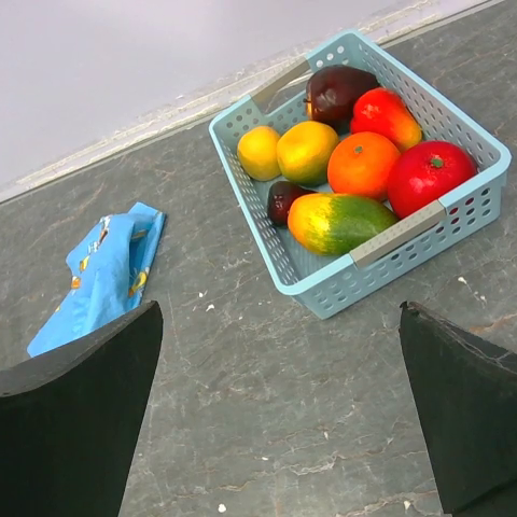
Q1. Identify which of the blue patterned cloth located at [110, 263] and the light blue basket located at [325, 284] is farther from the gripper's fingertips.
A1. The blue patterned cloth.

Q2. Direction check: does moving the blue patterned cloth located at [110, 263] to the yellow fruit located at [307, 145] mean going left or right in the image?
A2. Right.

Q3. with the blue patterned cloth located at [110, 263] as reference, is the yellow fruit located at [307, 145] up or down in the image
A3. Up.

